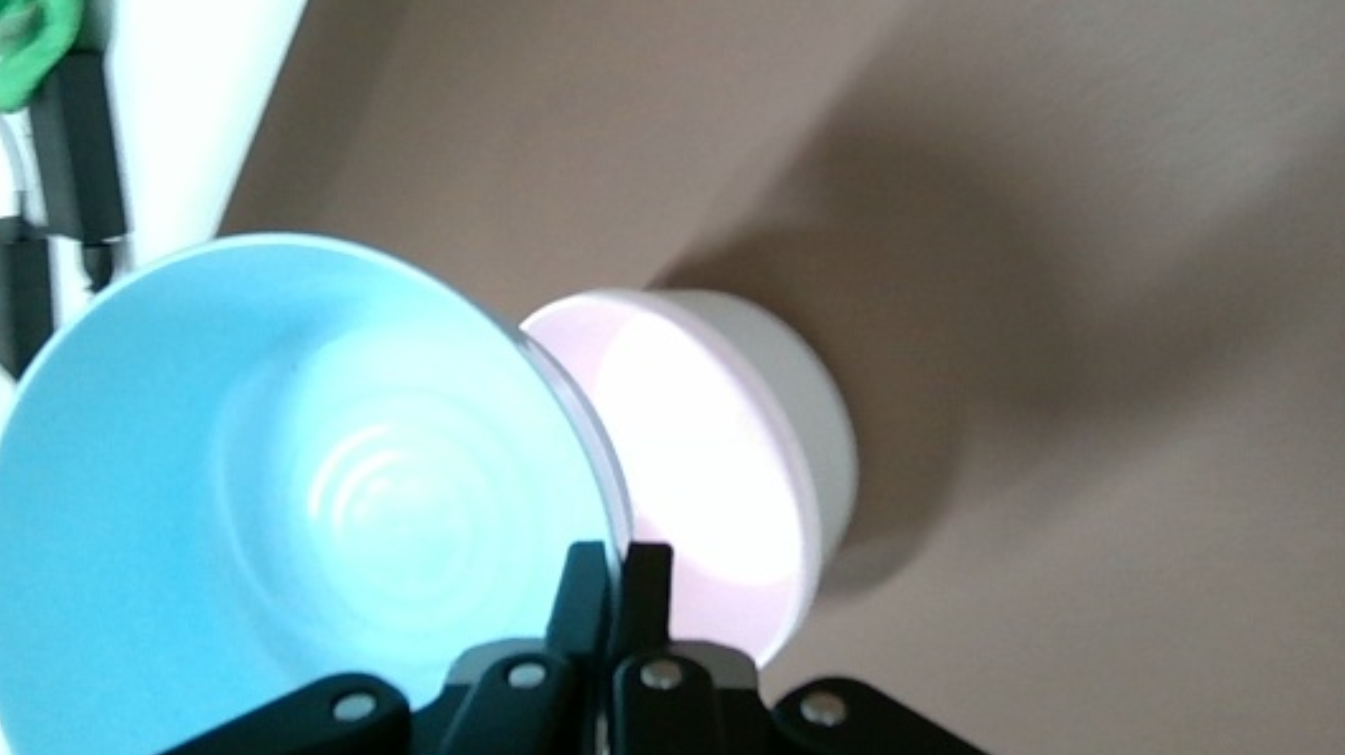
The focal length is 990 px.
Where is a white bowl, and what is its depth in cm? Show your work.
Pixel: (817, 428)
Edges: (648, 294), (807, 612)
Apparent size = sqrt((807 - 648)^2 + (612 - 294)^2) = 356 px
Real size: about 9.4 cm
Distance = focal length * real size / apparent size = 990 * 9.4 / 356 = 26.1 cm
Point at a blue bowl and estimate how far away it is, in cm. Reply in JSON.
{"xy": [280, 499], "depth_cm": 19.5}
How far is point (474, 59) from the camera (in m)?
0.363
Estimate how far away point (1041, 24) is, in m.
0.240
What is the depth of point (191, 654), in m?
0.186
